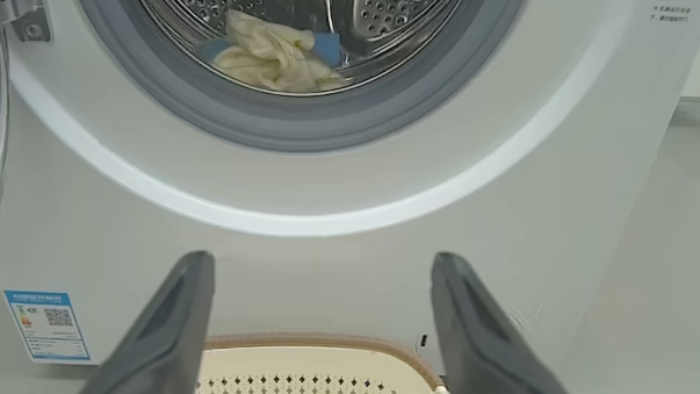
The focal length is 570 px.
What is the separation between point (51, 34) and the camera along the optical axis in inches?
15.68

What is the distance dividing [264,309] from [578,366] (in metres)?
0.390

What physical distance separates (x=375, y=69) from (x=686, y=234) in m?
0.694

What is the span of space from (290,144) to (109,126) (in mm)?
148

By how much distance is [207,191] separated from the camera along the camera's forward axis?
1.613ft

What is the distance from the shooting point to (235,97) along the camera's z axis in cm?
46.2

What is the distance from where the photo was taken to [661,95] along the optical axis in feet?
1.417

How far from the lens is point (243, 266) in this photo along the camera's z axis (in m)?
0.524

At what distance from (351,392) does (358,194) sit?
192 millimetres

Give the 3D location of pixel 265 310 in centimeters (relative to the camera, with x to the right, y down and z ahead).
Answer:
(-8.4, 11.3, 56.0)

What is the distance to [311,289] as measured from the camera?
544mm

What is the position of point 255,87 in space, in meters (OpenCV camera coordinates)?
(-0.089, -0.103, 0.529)

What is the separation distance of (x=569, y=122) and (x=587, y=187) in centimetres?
7.0

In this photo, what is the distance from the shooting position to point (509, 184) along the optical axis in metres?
0.474

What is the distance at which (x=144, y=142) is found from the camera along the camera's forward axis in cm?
46.1

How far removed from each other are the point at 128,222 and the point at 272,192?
0.129 meters

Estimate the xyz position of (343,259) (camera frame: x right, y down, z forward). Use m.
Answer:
(-0.007, 0.058, 0.523)

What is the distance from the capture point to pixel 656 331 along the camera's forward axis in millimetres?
743
